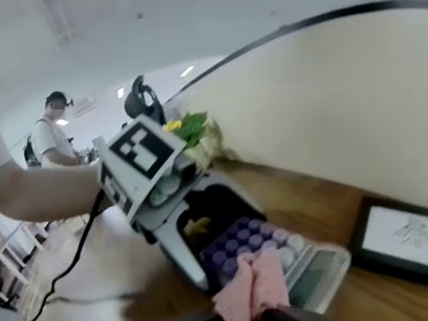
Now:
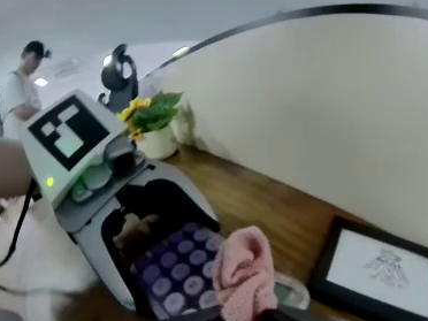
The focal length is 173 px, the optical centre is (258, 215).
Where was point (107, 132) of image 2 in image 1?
[172, 149]
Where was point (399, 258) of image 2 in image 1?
[426, 224]
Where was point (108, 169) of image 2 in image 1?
[177, 178]
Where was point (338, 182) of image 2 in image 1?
[362, 167]
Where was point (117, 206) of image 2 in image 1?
[186, 207]
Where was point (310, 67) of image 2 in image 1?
[319, 72]
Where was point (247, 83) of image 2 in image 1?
[267, 94]
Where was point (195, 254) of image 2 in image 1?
[252, 238]
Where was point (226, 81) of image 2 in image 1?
[247, 95]
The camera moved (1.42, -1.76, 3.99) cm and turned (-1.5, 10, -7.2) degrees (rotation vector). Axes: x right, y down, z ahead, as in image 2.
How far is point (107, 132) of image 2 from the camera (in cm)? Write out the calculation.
Same point in image 1: (172, 149)
Lens distortion: too large to triangulate
Depth by eye ≈ 11.3 cm
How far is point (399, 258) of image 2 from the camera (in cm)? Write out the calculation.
Same point in image 1: (426, 224)
Lens distortion: too large to triangulate
Depth by eye ≈ 16.2 cm
